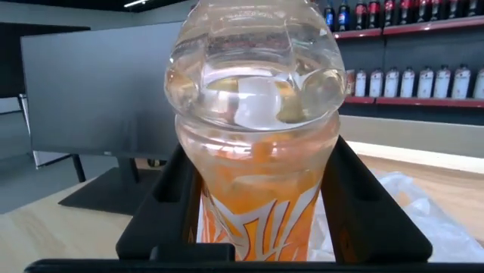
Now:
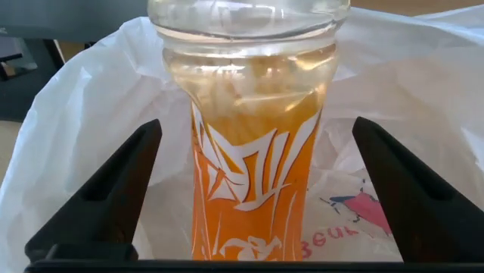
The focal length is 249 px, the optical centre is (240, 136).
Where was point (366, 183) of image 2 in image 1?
hidden
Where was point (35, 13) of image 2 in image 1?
[131, 146]
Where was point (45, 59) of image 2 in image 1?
[127, 168]
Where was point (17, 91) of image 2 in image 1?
[107, 192]
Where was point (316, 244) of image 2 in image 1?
out of view
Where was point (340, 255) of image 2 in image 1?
out of view
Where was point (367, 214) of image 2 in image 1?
out of view
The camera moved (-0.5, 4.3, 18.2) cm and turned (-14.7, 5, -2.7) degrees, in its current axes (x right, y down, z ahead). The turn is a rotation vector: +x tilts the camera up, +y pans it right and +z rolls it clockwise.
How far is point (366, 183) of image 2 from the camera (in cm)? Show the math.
In image 1: hidden, so can't triangulate
Depth by eye: about 22.0 cm
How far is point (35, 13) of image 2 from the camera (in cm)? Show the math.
In image 1: (131, 146)
Lens distortion: small
Corrected for the turn = (131, 146) rotated by (14.7, -5, 2.7) degrees = (102, 74)
Shift in x = 102 - 35 = 67 px
Pixels from centre = 102 - 240 = -138 px
Depth = (focal length * move right - pixels from centre * move ahead) / shift = (249 * (-0.5) - (-138) * 18.2) / 67 = (-124.5 - (-2511.6)) / 67 = 2387.1 / 67 = 35.6 cm
